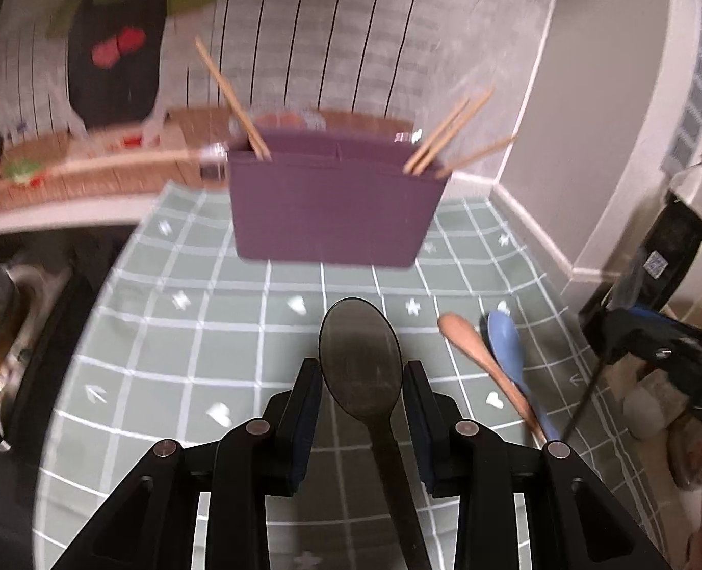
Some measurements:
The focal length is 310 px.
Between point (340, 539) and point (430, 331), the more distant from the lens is point (430, 331).
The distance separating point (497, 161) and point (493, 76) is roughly 12.9cm.
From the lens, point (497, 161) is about 39.1cm away.
